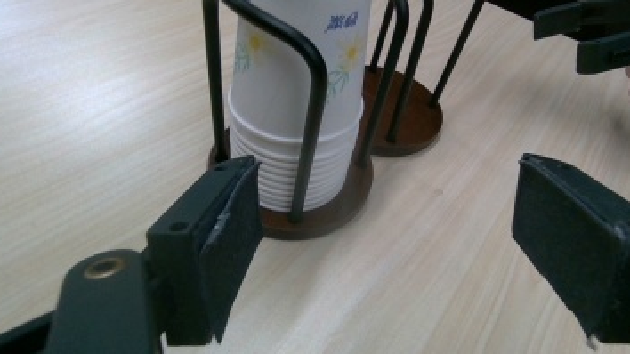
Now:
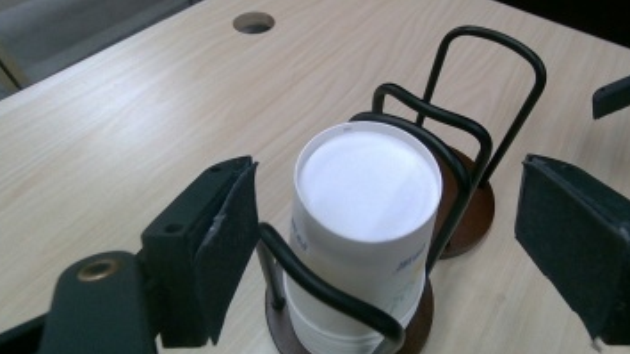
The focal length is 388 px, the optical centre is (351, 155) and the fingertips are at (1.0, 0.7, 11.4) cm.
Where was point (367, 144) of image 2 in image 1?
out of view
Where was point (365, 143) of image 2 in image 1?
out of view
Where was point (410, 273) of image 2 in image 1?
[344, 51]
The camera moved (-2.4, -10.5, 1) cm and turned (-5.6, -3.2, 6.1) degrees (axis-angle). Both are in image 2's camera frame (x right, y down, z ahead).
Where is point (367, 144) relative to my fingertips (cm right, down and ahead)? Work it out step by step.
Match in image 1: out of view, so can't triangulate
Estimated depth ≈ 16.4 cm
Right of the camera = (x - centre x) * depth / focal length = (367 - 351) * 16.4 / 388 = 0.7 cm
Down from the camera = (y - centre y) * depth / focal length = (144 - 155) * 16.4 / 388 = -0.5 cm
Offset = (right, down, depth) - fingertips = (0.7, -0.5, 16.4) - (1.0, 0.7, 11.4) = (-0.3, -1.2, 5.0) cm
Between the fingers? no
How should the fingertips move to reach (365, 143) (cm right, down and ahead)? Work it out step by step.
Match in image 1: out of view, so can't triangulate
Estimated depth ≈ 16.4 cm
Right of the camera = (x - centre x) * depth / focal length = (365 - 351) * 16.4 / 388 = 0.6 cm
Down from the camera = (y - centre y) * depth / focal length = (143 - 155) * 16.4 / 388 = -0.5 cm
Offset = (right, down, depth) - fingertips = (0.6, -0.5, 16.4) - (1.0, 0.7, 11.4) = (-0.4, -1.2, 5.0) cm
Between the fingers? no
